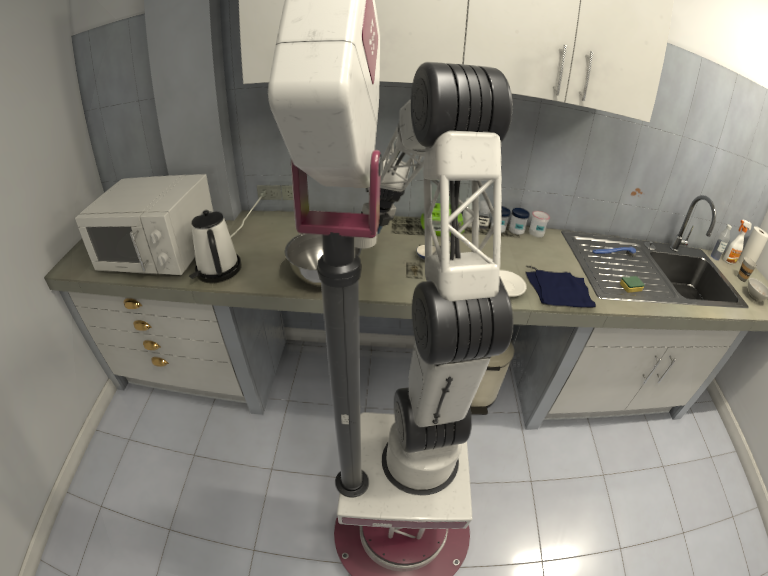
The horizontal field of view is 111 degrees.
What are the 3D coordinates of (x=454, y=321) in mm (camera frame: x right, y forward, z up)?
(103, 576, -49)

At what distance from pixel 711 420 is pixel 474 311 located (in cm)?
240.7

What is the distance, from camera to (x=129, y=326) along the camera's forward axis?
1.54 meters

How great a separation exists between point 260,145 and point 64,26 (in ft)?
3.94

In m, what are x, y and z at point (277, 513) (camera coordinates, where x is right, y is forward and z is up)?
(-0.459, 1.484, -0.971)

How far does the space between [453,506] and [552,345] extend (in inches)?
38.35

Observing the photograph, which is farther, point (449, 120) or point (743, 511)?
point (743, 511)

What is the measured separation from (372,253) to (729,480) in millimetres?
2356

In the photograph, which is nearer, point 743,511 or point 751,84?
point 751,84

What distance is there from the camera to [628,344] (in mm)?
1449

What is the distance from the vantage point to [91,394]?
167.9 cm

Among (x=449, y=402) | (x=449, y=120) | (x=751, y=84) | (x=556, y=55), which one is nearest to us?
(x=449, y=120)

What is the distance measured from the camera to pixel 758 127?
4.136 ft

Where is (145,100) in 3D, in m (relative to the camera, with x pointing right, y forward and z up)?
(-1.075, 1.433, 0.845)

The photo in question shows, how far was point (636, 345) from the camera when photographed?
4.761 ft

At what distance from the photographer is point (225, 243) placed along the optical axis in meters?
1.32

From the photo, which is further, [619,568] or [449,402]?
[619,568]

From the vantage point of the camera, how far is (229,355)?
1.60m

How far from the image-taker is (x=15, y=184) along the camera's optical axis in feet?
3.61

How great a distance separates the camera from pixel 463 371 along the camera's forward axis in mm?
657

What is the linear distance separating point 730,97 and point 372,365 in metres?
2.36

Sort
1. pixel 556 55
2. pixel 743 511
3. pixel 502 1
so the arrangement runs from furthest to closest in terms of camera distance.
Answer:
pixel 743 511, pixel 556 55, pixel 502 1

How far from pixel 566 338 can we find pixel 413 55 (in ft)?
3.95
